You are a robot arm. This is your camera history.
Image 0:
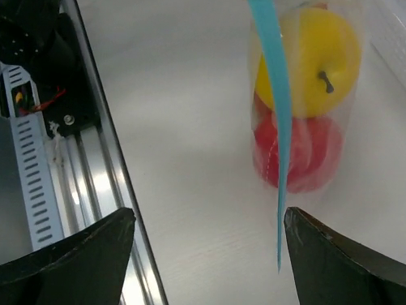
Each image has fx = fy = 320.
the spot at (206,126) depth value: 40 centimeters
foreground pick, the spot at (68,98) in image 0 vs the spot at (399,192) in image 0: The spot at (399,192) in image 0
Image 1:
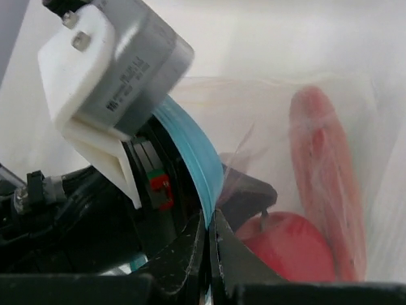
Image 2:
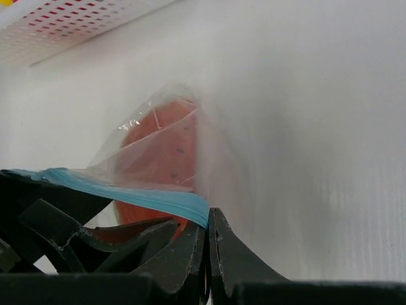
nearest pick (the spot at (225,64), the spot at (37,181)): The spot at (37,181)
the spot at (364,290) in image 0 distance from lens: 7 centimeters
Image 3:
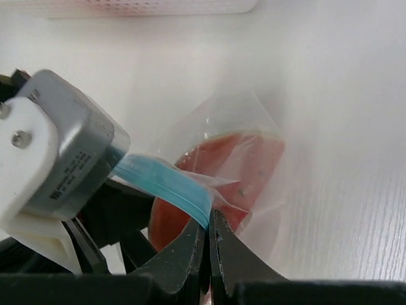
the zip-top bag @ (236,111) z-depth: 30 centimeters
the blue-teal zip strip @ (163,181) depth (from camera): 14 centimeters
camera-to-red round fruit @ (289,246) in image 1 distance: 25 centimeters
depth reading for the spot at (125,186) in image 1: 14 centimeters
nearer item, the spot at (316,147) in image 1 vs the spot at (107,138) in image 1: The spot at (107,138) in image 1
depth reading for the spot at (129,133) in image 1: 13 centimeters
